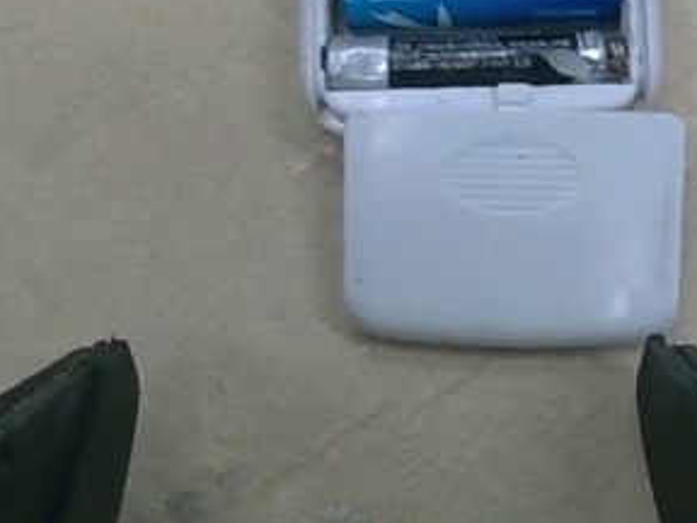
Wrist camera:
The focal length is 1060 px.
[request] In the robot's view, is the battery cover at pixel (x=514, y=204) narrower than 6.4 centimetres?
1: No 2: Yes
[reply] 2
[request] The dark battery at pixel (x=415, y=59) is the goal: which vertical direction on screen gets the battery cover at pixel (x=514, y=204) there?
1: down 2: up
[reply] 2
